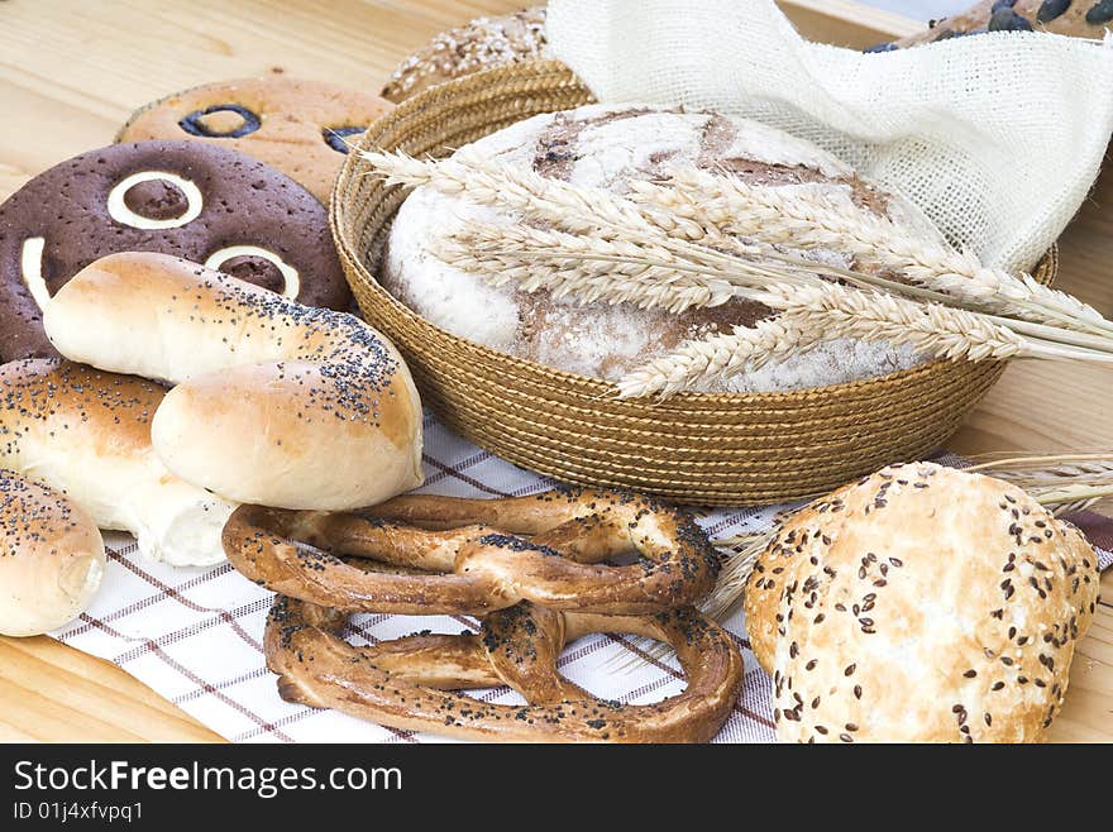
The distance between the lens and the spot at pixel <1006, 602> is 64.7 cm.
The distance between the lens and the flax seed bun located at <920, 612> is 64.2 cm.
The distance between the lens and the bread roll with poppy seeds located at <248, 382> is 70.8 cm.
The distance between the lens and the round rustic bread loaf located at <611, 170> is 78.8 cm.
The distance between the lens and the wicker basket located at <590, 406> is 73.3 cm.
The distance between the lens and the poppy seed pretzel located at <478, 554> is 70.1 cm.
